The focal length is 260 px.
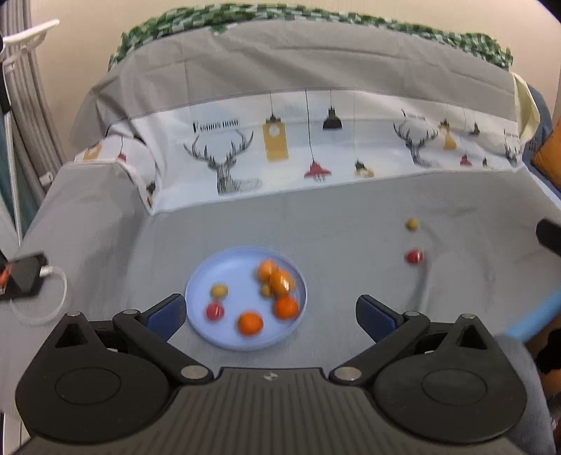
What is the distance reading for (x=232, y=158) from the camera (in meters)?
0.71

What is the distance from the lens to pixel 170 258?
50.8 cm

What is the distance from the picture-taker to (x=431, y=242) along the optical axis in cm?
51.5

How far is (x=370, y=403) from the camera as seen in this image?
4.9 cm

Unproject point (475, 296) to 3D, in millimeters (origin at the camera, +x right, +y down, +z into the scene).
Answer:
(401, 124, 392)

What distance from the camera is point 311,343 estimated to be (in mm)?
374

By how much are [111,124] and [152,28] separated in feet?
1.08

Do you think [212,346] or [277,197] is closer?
[212,346]

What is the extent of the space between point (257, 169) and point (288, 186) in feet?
0.34

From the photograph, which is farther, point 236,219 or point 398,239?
point 236,219

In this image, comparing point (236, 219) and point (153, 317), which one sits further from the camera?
point (236, 219)

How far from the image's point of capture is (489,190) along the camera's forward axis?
2.132 feet

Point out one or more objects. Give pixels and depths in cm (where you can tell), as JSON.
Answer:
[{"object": "loose yellow fruit", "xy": [412, 224], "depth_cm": 55.4}, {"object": "light blue plate", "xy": [224, 270], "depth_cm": 47.4}, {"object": "phone", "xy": [21, 276]}, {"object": "loose red fruit", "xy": [414, 257], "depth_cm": 47.3}, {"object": "deer-print cloth", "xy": [315, 153], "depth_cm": 73.7}]

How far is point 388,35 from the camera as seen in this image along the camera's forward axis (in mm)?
584

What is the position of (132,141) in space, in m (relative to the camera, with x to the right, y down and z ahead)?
(-0.379, -0.250, 0.595)

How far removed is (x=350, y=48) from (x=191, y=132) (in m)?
0.52

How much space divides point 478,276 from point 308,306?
0.38 metres

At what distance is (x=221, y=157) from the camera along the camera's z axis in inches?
27.67
